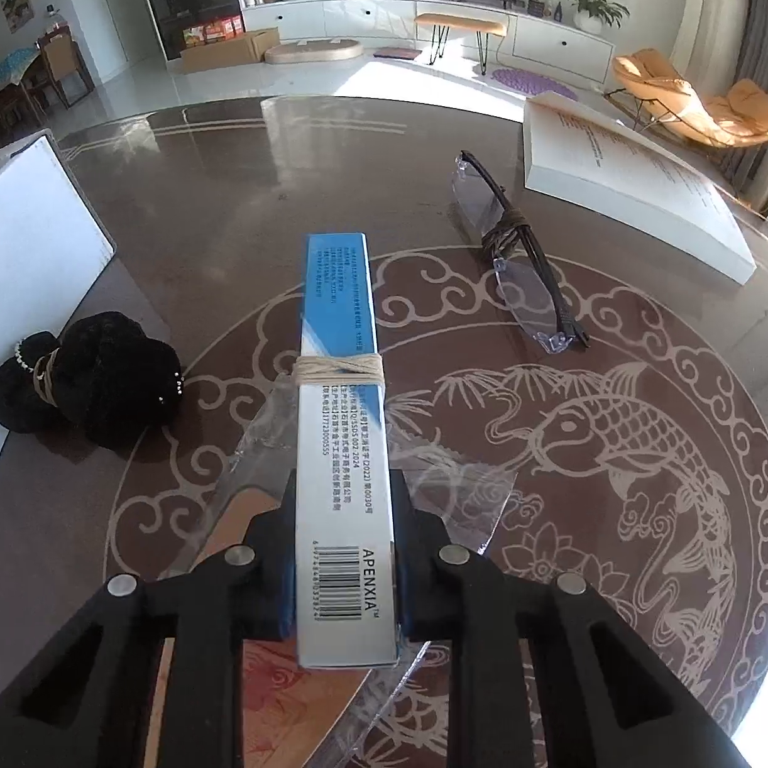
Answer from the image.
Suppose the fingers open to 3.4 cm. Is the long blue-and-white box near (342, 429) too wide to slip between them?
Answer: No
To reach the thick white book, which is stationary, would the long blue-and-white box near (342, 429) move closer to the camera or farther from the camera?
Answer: Farther
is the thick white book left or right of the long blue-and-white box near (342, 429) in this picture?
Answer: Right
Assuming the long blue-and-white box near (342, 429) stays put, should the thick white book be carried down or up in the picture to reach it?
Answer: Down
